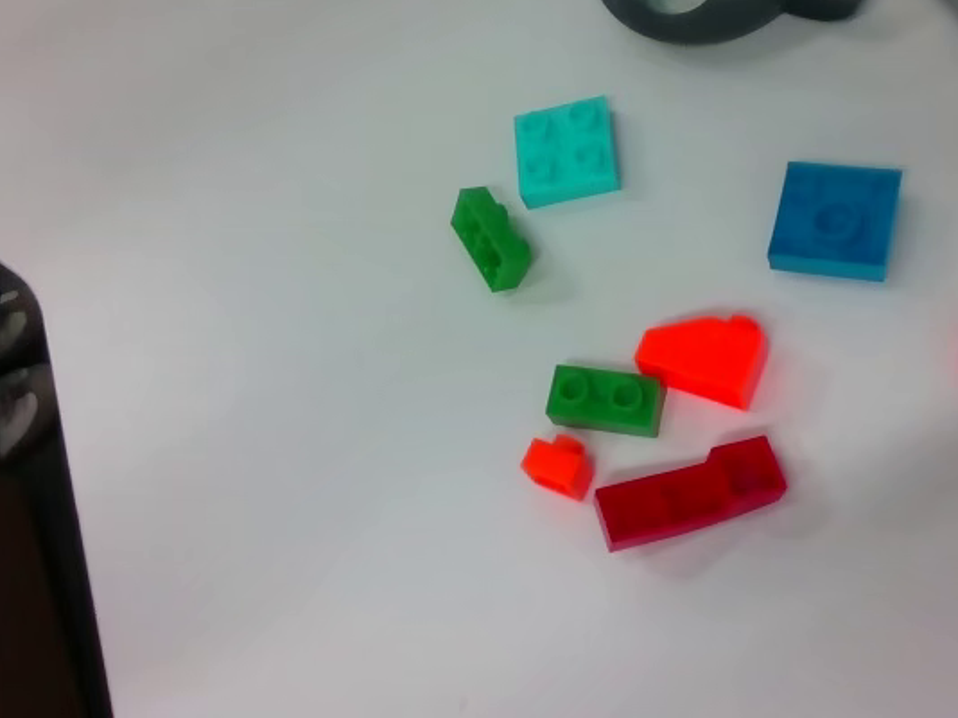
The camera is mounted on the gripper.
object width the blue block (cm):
3.2
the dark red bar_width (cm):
1.7
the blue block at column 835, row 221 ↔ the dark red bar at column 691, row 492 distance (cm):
8.8
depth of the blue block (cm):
31.0
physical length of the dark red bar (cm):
5.0
